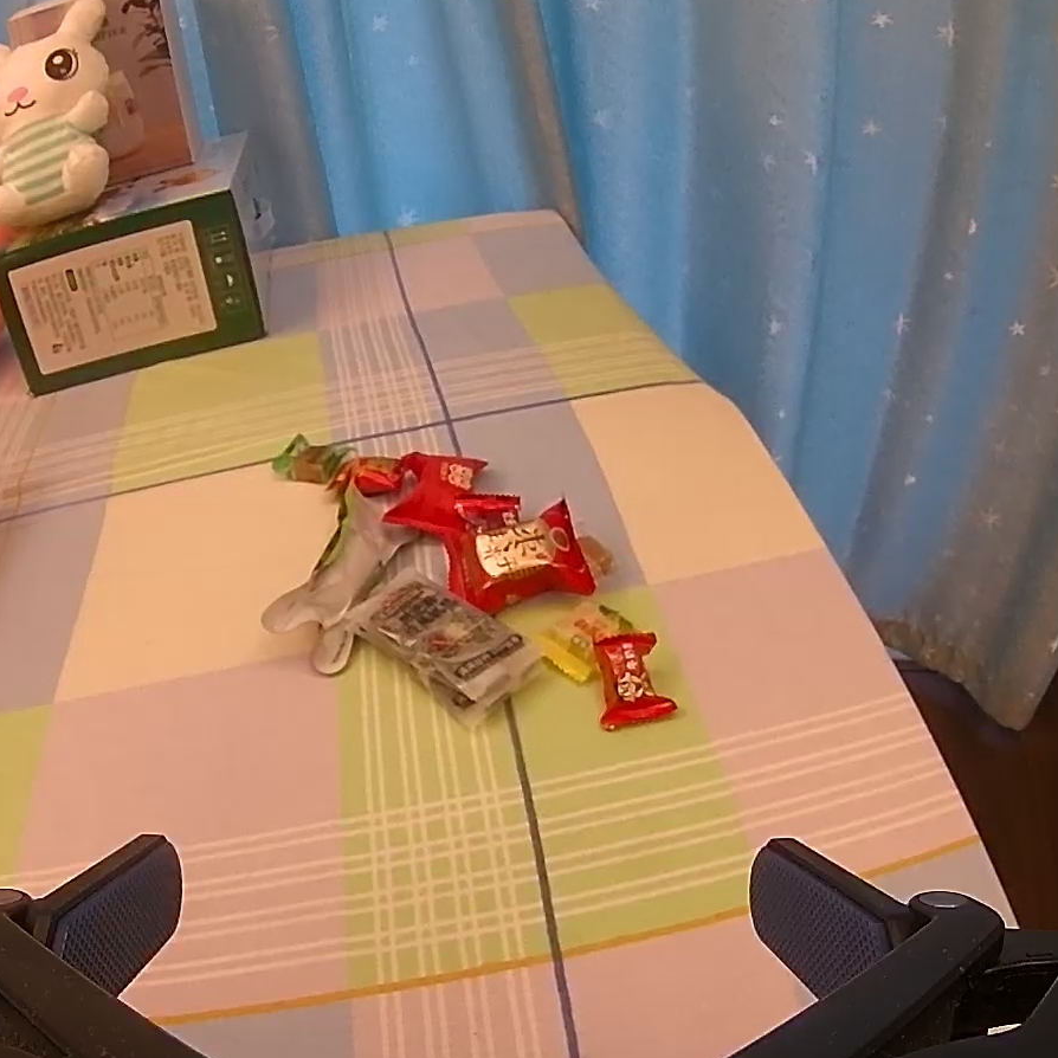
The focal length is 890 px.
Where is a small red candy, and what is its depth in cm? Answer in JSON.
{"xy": [621, 655], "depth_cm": 36.6}
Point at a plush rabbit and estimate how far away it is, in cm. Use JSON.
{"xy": [43, 94], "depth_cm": 53.6}
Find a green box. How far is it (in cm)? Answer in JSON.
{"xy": [161, 270], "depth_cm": 61.3}
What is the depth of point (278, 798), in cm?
35.8
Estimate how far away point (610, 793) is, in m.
0.341
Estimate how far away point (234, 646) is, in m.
0.426
